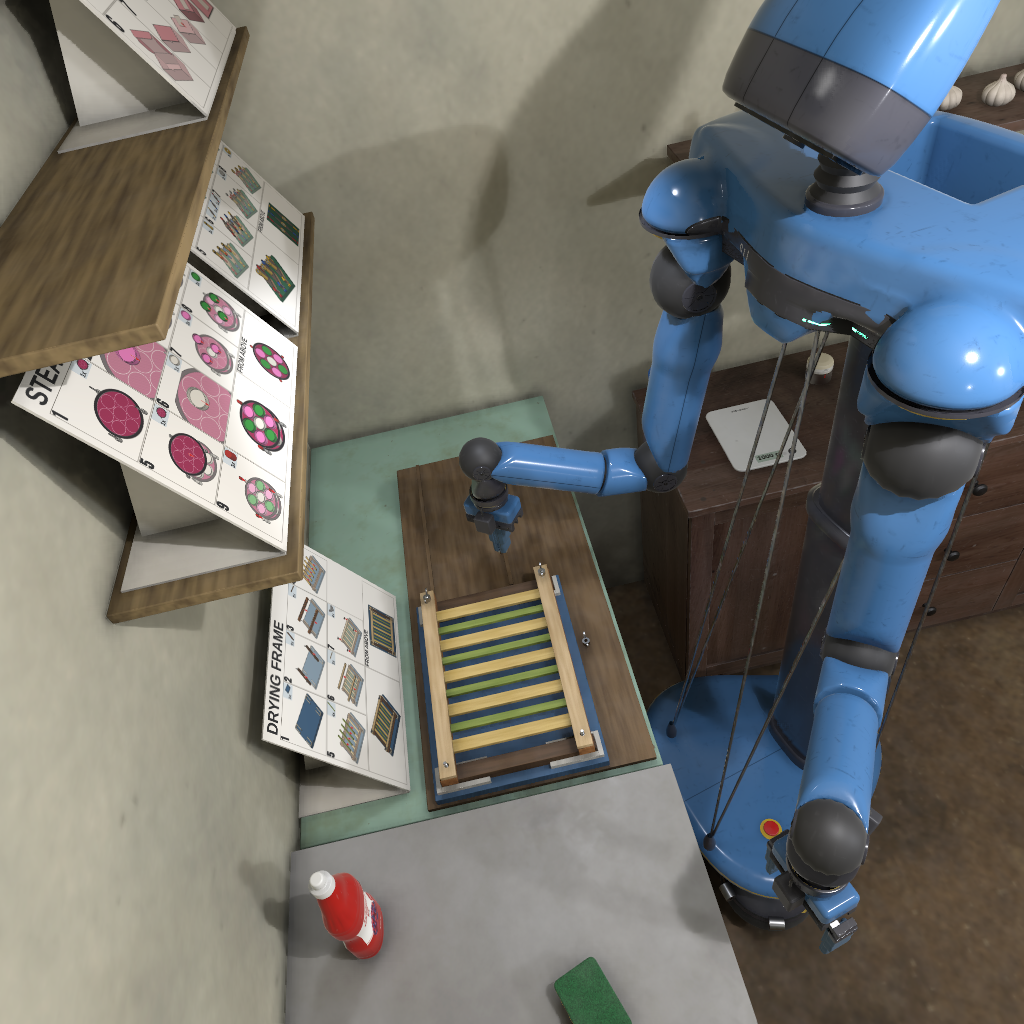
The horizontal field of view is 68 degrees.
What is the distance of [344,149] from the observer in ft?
4.850

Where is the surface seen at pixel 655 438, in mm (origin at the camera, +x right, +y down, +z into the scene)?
(238, -122, 1263)

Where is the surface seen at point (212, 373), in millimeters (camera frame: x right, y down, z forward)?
(-367, -170, 936)

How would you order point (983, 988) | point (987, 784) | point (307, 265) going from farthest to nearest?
point (987, 784), point (983, 988), point (307, 265)

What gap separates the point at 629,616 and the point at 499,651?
121.8 cm

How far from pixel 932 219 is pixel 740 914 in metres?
1.581

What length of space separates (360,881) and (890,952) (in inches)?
52.71

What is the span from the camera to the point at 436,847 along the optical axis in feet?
3.875

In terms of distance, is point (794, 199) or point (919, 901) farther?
point (919, 901)

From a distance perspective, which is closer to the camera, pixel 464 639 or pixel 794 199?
pixel 794 199

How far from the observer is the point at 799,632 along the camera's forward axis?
60.62 inches

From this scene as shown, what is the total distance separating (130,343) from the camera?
62.0 cm

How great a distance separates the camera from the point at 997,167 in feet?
2.915

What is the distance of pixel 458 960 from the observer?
106.9 cm

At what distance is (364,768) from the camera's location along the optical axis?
4.001 feet

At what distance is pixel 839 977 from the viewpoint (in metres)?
1.746

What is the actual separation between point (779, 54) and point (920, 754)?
1.922 metres

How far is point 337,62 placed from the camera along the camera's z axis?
54.07 inches

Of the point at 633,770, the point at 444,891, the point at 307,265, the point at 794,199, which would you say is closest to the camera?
the point at 794,199

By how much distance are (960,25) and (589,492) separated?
2.752 feet

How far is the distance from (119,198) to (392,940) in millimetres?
1025

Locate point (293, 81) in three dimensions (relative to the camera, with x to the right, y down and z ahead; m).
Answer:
(-0.396, -0.781, 1.383)

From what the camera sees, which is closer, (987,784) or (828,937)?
(828,937)
